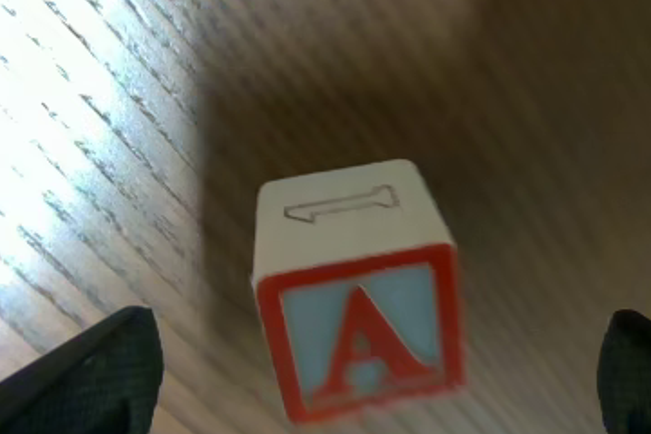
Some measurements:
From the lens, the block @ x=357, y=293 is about 0.09 m away.
